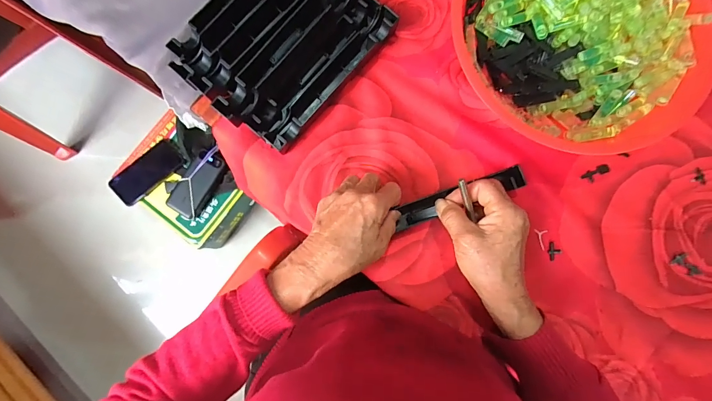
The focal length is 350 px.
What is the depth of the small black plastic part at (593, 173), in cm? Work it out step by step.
Edges: (583, 179), (607, 164)
Actual size: about 3.1 cm
Apparent size = sqrt((607 - 583)^2 + (179 - 164)^2) = 28 px
Depth = focal length * actual size / apparent size = 350 * 3.1 / 28 = 38.8 cm
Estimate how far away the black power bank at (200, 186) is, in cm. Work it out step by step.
Edges: (217, 146), (171, 208)
Actual size: about 17.7 cm
Apparent size = sqrt((217 - 171)^2 + (208 - 146)^2) = 77 px
Depth = focal length * actual size / apparent size = 350 * 17.7 / 77 = 80.5 cm
